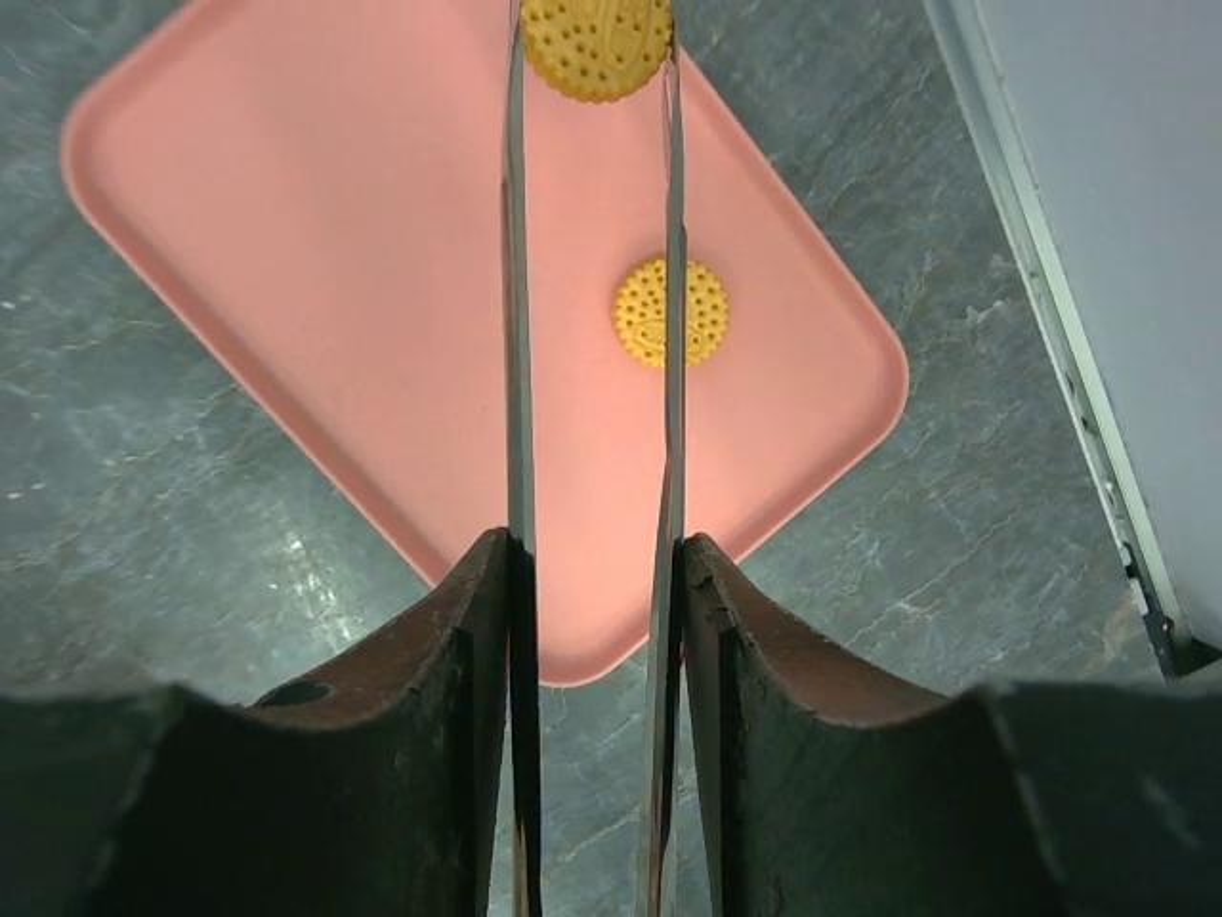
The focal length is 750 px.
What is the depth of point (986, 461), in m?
0.346
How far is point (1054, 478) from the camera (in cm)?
35.0
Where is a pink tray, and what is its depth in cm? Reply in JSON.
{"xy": [287, 161], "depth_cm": 29.5}
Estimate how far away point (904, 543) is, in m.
0.348
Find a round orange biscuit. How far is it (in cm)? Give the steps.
Location: (596, 48)
Edges: (526, 50), (667, 50)
Size in the image = 667 - 526 = 141 px
Physical size ~ 4.1 cm
Depth = focal length * physical size / size in the image = 750 * 4.1 / 141 = 21.8 cm
